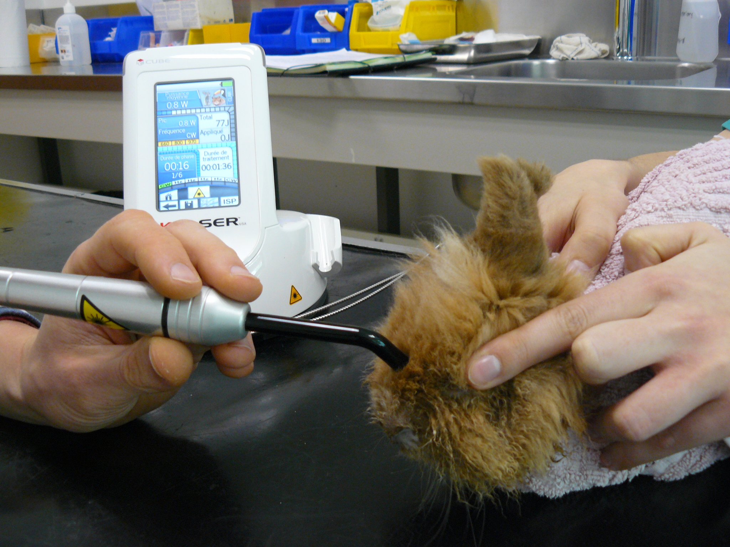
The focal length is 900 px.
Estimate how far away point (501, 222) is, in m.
0.89
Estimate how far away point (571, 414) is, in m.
0.92
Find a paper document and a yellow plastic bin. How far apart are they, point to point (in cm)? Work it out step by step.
Paper document: at (317, 59), depth ≈ 191.0 cm
Yellow plastic bin: at (226, 33), depth ≈ 224.2 cm
Offset across the image ≈ 28.5 cm
Depth offset = 224.2 - 191.0 = 33.2 cm
Distance = sqrt(offset across the image^2 + depth offset^2) = sqrt(28.5^2 + 33.2^2) = 43.8 cm
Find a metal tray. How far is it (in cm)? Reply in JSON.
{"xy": [475, 50], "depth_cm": 188.7}
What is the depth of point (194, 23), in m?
2.27
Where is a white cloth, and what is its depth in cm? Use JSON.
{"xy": [576, 48], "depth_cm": 190.4}
